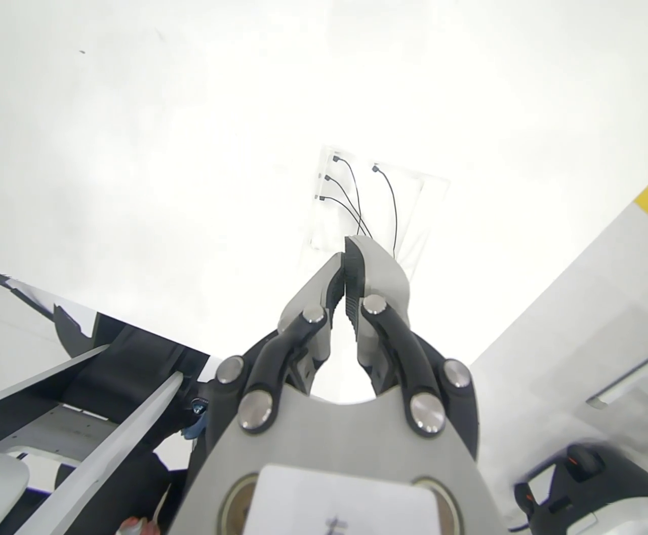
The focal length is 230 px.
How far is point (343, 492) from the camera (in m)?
0.044
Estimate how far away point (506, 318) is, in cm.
24.7
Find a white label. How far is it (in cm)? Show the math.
Pixel: (293, 500)
Opposite edges: (252, 499), (435, 499)
Size in pixels = 435 - 252 = 183 px
Physical size ~ 3.5 cm
Distance = focal length * physical size / size in pixels = 230 * 3.5 / 183 = 4.4 cm
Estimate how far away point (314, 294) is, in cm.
9.8
